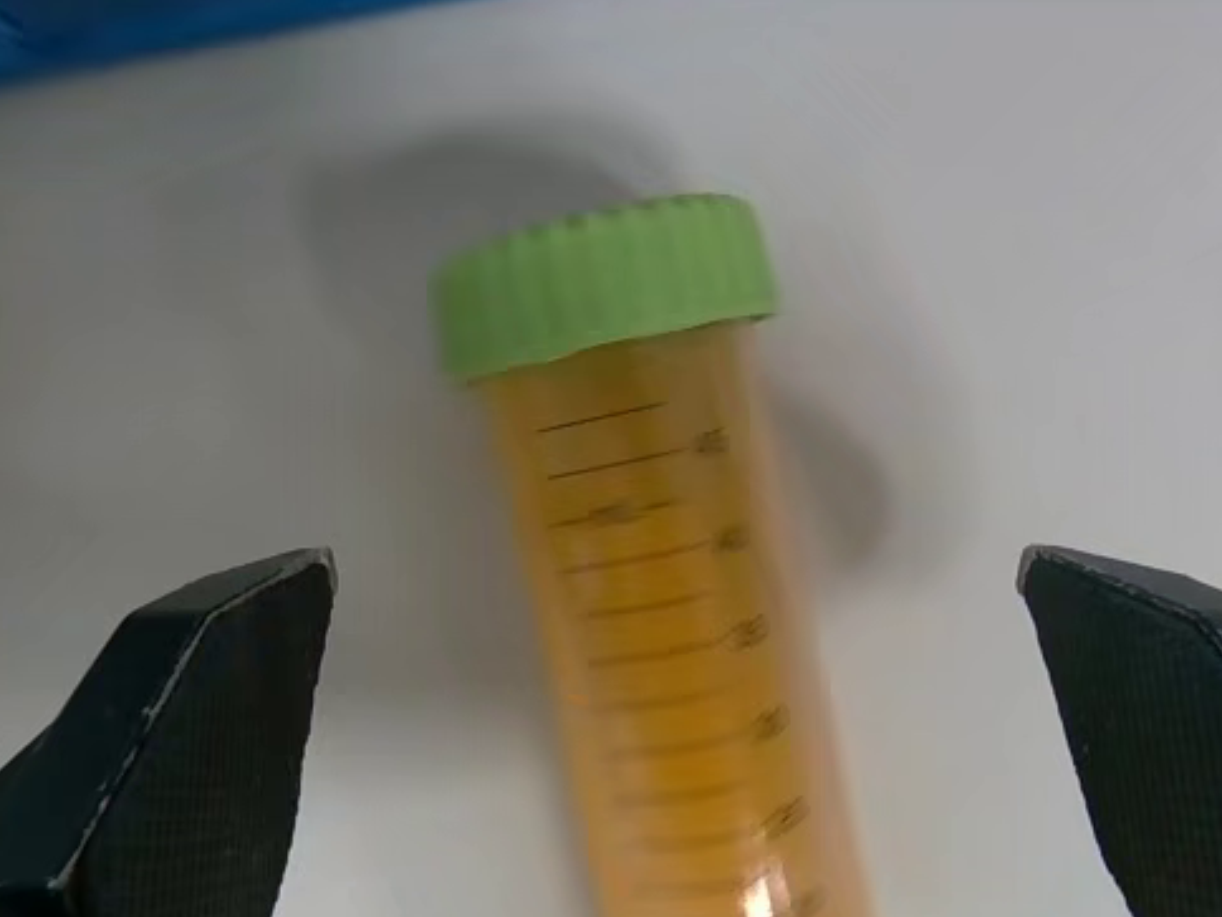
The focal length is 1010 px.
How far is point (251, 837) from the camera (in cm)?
7.7
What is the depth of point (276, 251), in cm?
11.9
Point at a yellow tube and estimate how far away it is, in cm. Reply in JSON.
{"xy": [634, 440], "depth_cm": 10.1}
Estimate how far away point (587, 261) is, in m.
0.094
